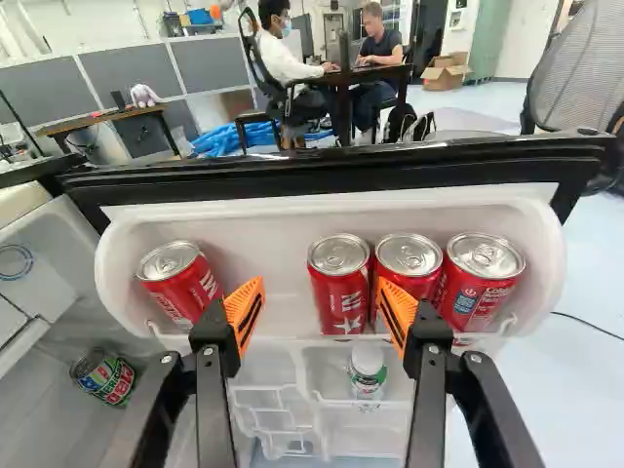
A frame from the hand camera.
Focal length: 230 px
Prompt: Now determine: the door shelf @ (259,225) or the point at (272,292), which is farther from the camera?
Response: The point at (272,292) sits farther back.

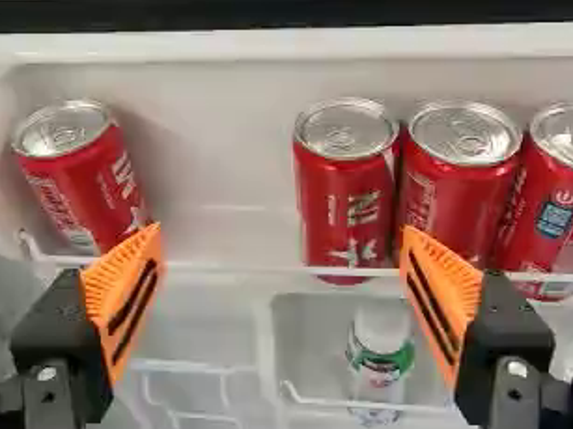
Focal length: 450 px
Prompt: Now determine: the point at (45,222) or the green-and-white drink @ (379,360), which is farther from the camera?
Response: The green-and-white drink @ (379,360) sits farther back.

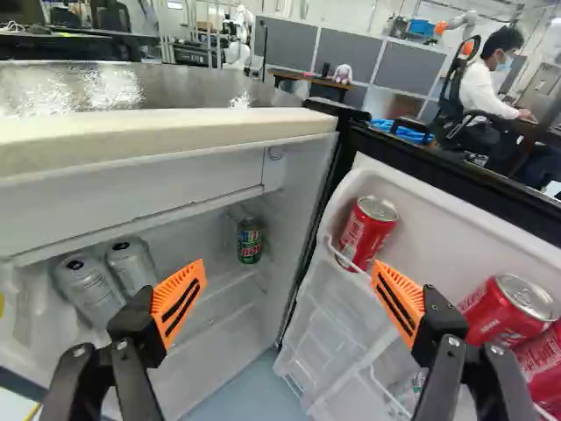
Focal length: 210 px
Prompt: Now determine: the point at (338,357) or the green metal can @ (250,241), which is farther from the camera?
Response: The green metal can @ (250,241) sits farther back.

